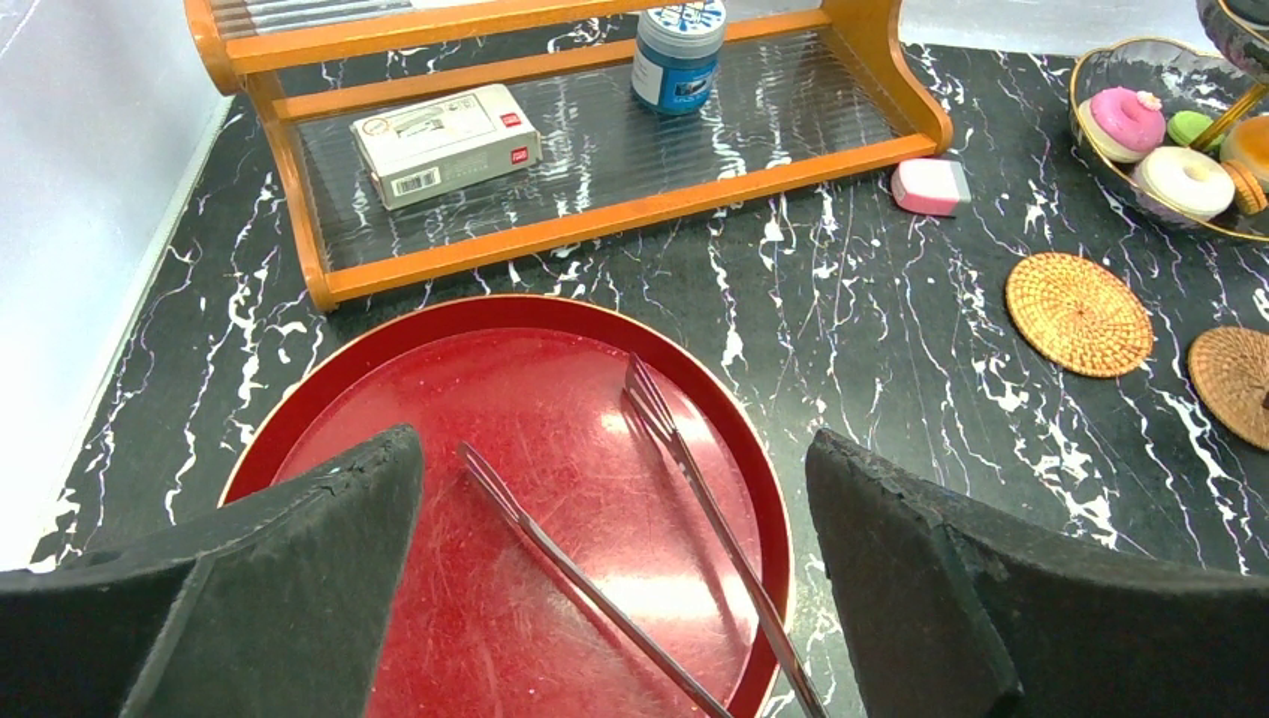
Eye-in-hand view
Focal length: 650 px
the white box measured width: 61 mm.
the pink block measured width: 59 mm.
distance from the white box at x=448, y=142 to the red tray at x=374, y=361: 154 mm.
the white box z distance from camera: 431 mm.
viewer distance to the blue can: 466 mm.
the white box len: 111 mm.
